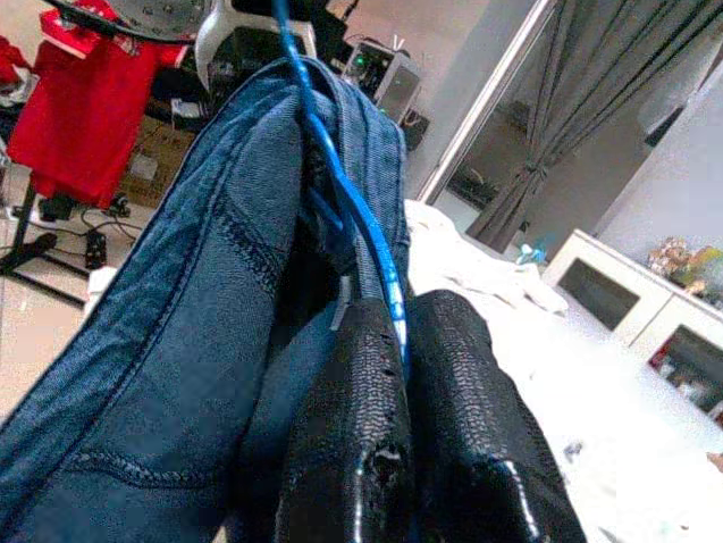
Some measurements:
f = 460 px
Need to know the nearer one: the point at [473, 341] or the point at [334, 158].
Answer:
The point at [473, 341]
From this vantage point, how far off is the point at [414, 361]?
Answer:
75 mm
Tell me the depth offset from the point at [316, 437] to the point at [282, 230].
Answer:
94 mm
How far is the point at [305, 214] from where the picture was taken?
Answer:
156 mm
How far from the point at [334, 158] is the point at [473, 341]?
Answer:
81 mm
How far into the scene is the point at [143, 63], counting from the camera?
Answer:
1030 mm
